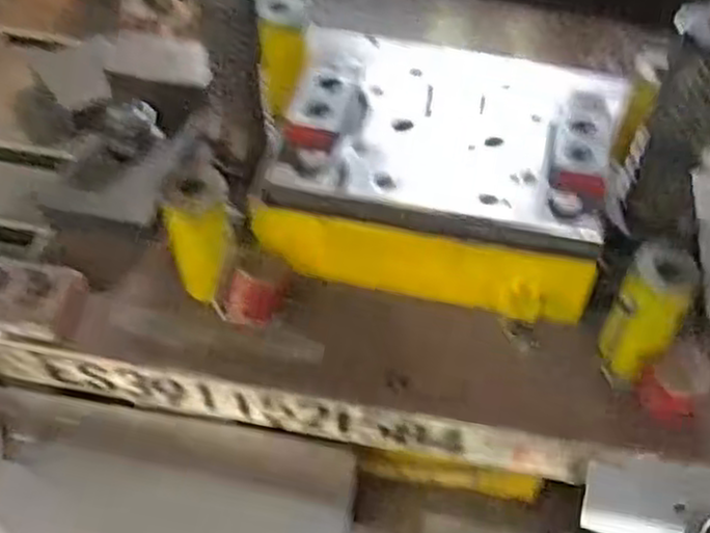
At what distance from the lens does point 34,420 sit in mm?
545

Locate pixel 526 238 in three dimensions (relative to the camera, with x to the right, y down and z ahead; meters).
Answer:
(0.115, -0.019, 0.517)

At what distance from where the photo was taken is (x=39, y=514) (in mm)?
543

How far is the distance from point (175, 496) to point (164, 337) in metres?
0.128

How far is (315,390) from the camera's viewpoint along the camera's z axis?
0.538 metres

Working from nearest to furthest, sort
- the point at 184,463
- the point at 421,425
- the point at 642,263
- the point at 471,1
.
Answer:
the point at 642,263 → the point at 421,425 → the point at 184,463 → the point at 471,1

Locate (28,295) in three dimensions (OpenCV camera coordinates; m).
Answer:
(-0.210, 0.019, 0.532)

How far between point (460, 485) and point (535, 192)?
0.744 ft

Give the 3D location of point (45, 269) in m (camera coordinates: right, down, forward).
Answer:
(-0.202, 0.003, 0.537)

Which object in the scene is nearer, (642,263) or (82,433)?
(642,263)

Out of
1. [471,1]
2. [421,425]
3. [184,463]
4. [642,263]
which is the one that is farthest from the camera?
[471,1]

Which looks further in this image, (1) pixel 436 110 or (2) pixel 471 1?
(2) pixel 471 1

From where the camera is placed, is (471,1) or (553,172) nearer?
(553,172)

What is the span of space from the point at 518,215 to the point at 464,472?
20.1cm

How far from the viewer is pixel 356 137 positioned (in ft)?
1.809

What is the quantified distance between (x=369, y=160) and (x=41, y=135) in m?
0.475

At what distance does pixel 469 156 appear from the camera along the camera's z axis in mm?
545

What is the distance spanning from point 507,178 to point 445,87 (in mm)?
101

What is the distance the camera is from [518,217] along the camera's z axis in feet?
1.679

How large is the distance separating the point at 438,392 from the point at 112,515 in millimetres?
249

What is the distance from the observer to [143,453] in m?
0.579

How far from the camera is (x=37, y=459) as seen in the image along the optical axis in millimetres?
543

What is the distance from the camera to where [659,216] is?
549 millimetres
